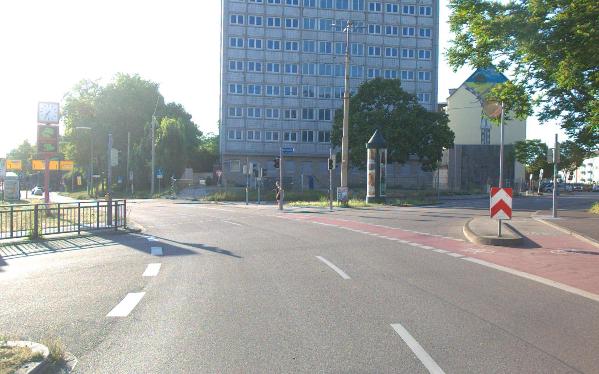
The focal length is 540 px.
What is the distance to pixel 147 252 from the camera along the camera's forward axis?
12.5 metres

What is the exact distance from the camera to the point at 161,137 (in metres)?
68.6

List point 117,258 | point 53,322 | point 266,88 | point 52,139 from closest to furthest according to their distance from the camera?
point 53,322 < point 117,258 < point 52,139 < point 266,88

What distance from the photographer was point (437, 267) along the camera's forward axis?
390 inches

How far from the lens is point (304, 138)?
7532 cm

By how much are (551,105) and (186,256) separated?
106 ft

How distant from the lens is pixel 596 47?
20563 mm

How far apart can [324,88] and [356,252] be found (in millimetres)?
58342

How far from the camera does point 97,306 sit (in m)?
6.95

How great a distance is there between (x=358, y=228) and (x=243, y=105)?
50.8m

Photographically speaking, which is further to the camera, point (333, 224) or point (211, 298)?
point (333, 224)

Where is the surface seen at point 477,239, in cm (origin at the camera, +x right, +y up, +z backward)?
(452, -127, -1368)

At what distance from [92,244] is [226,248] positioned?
3.71m

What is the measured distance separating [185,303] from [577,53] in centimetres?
2075

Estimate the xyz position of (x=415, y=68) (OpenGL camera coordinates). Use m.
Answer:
(15.30, 14.92, -70.70)

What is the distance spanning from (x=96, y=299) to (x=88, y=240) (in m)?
8.25

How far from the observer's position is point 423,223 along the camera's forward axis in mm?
19699

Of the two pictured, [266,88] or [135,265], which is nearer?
[135,265]

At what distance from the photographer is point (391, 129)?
4995cm

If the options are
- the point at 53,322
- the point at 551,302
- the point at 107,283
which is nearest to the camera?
the point at 53,322

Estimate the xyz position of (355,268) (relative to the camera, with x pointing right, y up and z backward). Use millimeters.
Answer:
(1036, -1439, -9967)

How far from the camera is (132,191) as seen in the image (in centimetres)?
7143

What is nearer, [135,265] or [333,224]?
[135,265]
